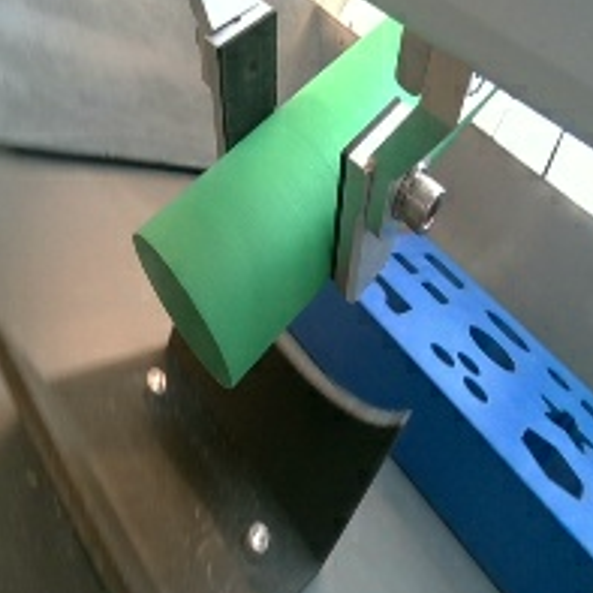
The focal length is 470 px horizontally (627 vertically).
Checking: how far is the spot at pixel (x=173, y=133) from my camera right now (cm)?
43.3cm.
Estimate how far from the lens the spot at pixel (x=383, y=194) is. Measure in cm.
11.0cm.
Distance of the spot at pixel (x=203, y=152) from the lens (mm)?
462mm.
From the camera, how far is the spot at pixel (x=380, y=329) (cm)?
30.7cm.
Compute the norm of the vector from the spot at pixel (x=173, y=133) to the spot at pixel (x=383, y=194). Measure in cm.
36.3cm.
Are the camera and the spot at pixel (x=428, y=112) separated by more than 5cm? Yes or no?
Yes.
